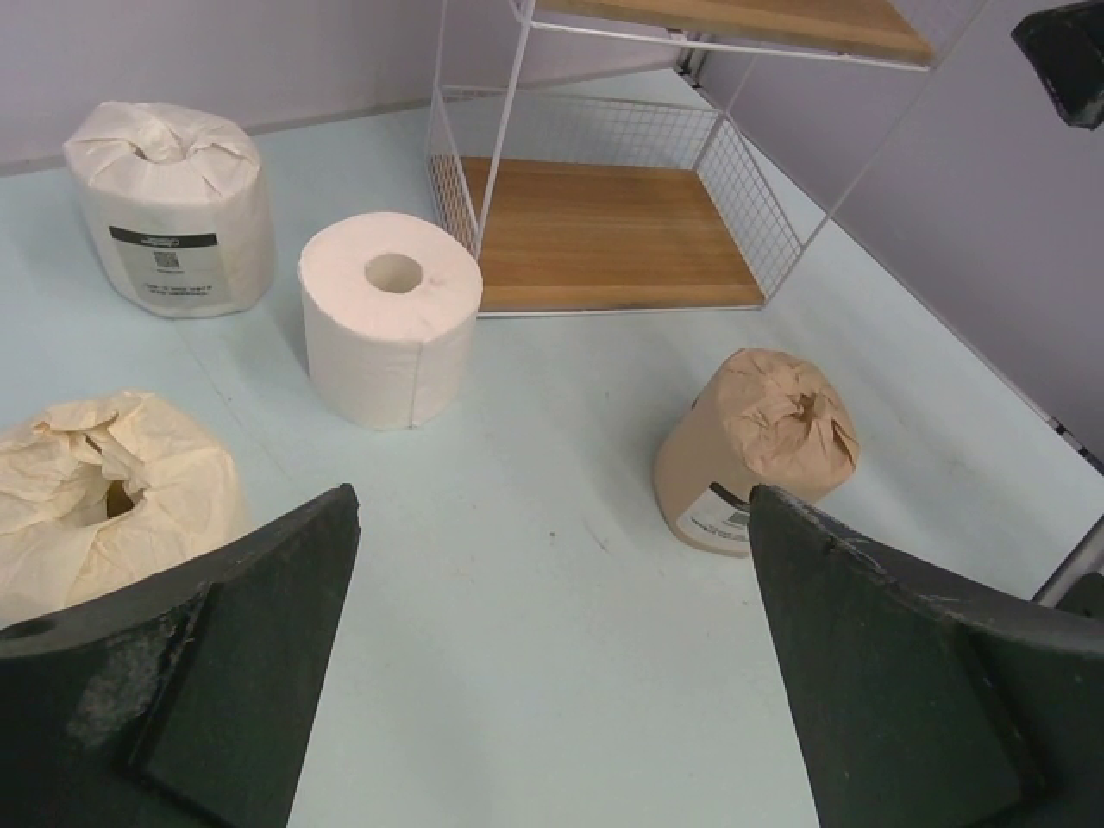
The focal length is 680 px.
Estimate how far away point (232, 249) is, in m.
0.445
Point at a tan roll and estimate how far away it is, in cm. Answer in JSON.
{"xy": [768, 421], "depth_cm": 40.9}
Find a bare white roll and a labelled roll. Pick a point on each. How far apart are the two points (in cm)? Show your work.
Bare white roll: at (392, 288), depth ≈ 44.7 cm
Labelled roll: at (169, 176), depth ≈ 40.5 cm
Difference in the image plane ≈ 14.0 cm
Depth difference = 44.7 − 40.5 = 4.2 cm
Distance = √(difference in the image plane² + depth difference²) = √(14.0² + 4.2²) = 14.6 cm
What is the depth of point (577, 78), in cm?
81.5
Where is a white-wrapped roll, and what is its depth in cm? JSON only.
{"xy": [121, 490], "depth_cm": 31.9}
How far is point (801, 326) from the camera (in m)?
0.658
